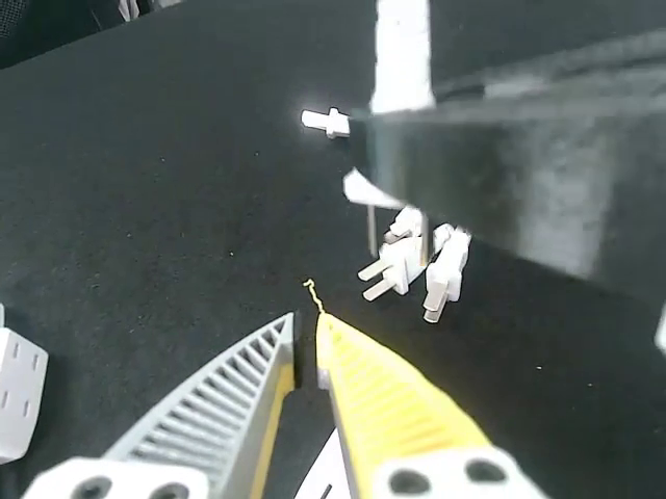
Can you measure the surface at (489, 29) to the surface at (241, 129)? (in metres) 0.186
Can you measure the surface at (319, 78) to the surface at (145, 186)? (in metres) 0.134
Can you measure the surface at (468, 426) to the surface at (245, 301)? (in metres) 0.155
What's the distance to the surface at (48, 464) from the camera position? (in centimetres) 19.3
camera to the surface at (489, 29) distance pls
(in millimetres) 330
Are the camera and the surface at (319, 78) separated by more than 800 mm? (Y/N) N
